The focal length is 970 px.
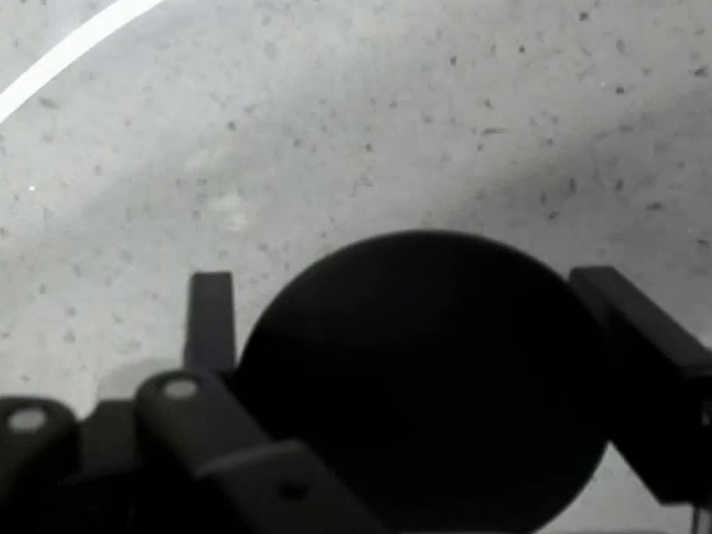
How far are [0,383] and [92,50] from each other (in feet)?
0.316

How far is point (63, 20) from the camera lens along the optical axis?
216mm

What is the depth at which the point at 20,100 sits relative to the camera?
0.732 feet

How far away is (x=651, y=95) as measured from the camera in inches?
9.08

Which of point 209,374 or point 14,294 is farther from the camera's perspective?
point 14,294

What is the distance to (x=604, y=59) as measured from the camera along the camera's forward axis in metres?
0.227

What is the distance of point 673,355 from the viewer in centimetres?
14.3

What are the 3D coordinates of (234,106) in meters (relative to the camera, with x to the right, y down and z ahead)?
(-0.029, -0.038, 0.227)

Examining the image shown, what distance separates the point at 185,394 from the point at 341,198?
123 millimetres

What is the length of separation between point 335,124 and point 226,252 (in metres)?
0.043

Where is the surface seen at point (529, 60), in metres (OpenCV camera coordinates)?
(0.038, -0.047, 0.226)

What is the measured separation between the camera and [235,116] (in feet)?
0.747

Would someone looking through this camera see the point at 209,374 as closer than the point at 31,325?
Yes

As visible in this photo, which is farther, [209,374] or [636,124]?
[636,124]

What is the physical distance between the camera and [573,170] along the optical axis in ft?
0.779

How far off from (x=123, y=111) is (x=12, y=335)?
7.0 centimetres

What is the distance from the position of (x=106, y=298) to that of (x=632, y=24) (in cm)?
14.1

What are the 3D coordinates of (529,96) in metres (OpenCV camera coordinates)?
(0.039, -0.039, 0.229)

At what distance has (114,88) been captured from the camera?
8.79 inches

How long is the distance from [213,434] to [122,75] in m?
0.134

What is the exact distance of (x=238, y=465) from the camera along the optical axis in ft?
0.327
